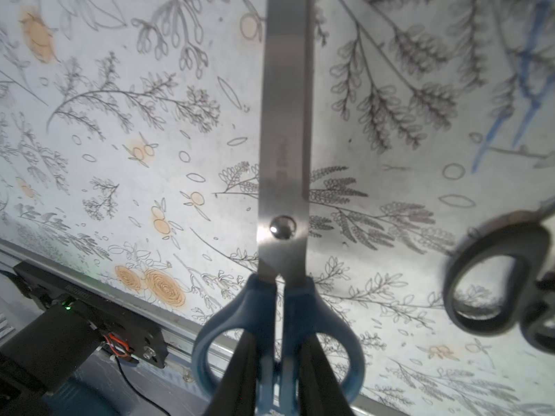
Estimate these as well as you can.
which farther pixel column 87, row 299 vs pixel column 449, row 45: pixel column 87, row 299
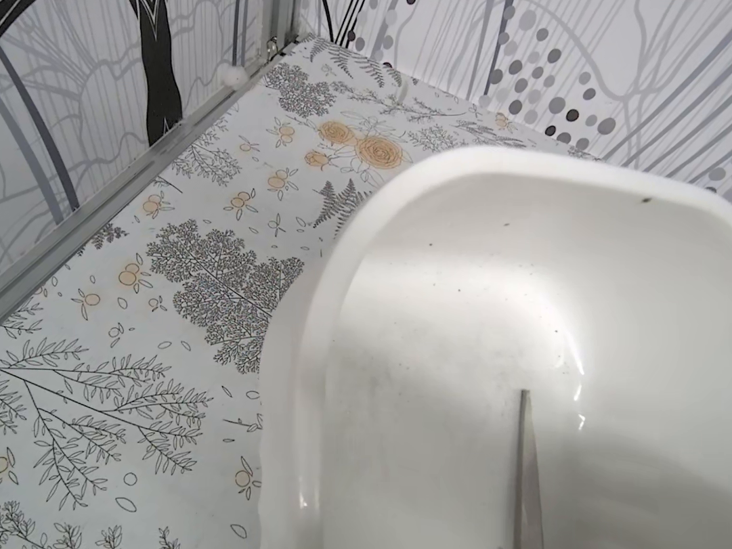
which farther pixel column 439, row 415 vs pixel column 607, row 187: pixel column 439, row 415
